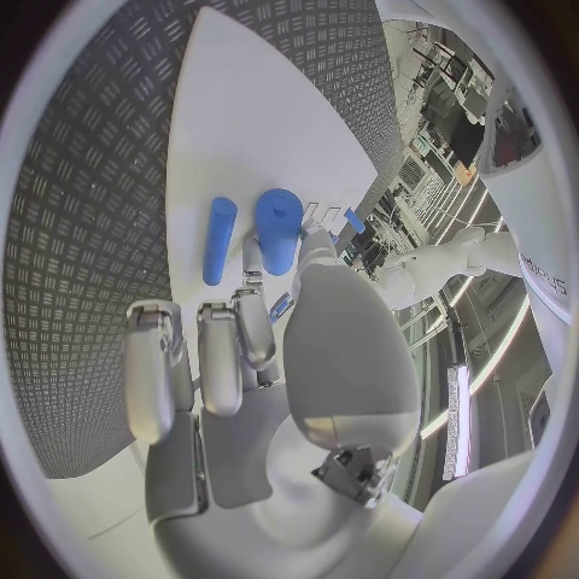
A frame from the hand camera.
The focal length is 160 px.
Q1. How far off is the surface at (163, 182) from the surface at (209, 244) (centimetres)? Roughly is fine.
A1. 4 cm.

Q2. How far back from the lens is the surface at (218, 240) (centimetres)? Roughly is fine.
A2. 9 cm.

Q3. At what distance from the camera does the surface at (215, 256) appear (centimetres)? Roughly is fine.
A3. 10 cm.

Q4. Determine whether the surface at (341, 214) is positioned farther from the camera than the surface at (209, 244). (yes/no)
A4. Yes.

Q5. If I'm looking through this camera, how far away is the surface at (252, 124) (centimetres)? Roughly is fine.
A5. 7 cm.

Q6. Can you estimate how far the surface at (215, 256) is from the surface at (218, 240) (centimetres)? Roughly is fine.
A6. 1 cm.

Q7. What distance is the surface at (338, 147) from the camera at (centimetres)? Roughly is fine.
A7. 14 cm.

